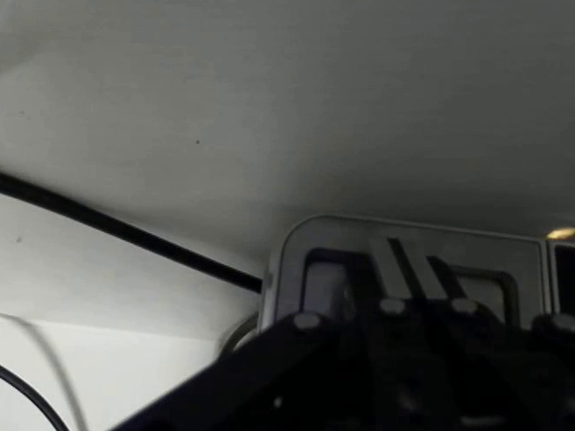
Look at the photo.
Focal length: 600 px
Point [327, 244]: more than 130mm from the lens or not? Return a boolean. true
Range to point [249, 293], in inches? 12.8in
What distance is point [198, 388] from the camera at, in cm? 10.2cm
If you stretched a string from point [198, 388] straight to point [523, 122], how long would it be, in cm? 10.0cm
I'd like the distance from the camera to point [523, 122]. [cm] 14.7cm
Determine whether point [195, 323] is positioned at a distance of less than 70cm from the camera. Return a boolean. true
